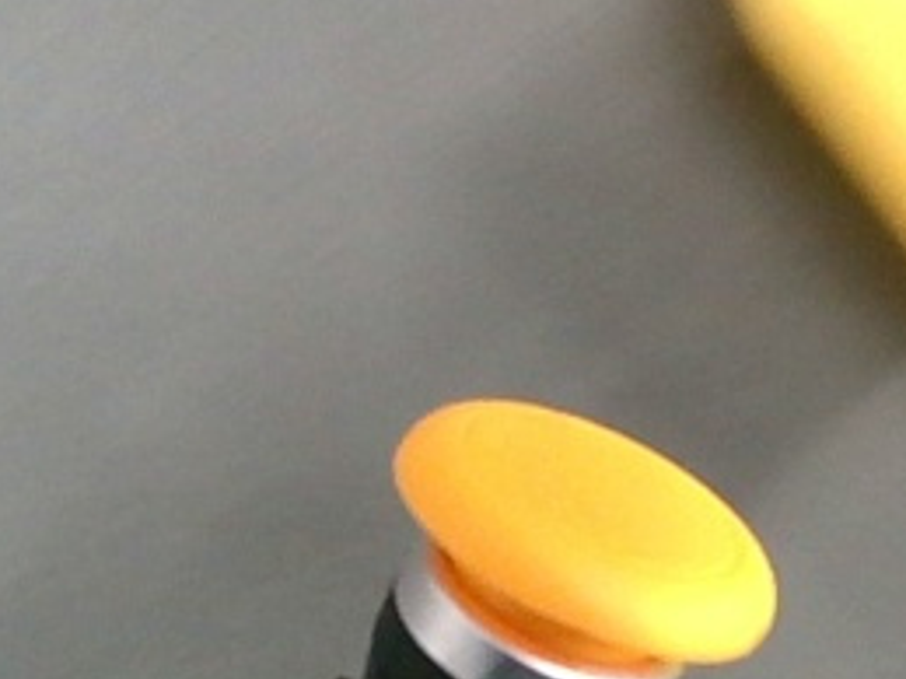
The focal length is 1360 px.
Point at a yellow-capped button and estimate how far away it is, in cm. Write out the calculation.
Location: (578, 540)
Endpoints: (397, 452), (763, 635)
Size in the image = sqrt((763 - 397)^2 + (635 - 452)^2) = 409 px
Physical size ≈ 4.3 cm
Distance from the camera = focal length * physical size / size in the image = 1360 * 4.3 / 409 = 14.3 cm
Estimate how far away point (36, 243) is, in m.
0.21
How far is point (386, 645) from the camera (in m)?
0.14
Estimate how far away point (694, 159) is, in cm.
22.0
